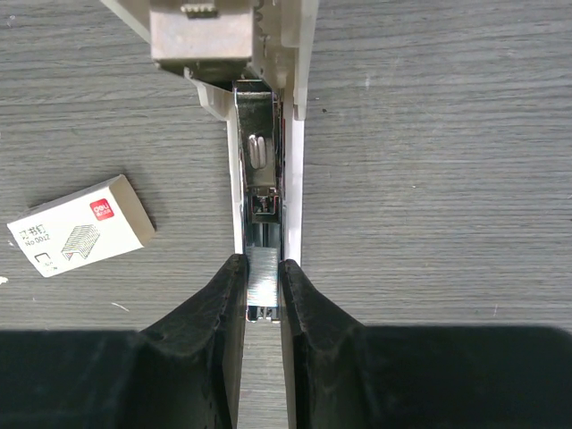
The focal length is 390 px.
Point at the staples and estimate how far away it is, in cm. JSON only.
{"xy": [264, 278], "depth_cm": 14.7}
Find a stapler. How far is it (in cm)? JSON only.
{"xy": [262, 179], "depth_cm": 13.1}
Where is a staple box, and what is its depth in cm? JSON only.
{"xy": [79, 234], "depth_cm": 16.5}
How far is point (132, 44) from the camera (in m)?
0.146
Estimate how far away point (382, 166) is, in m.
0.161
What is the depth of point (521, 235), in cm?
17.1
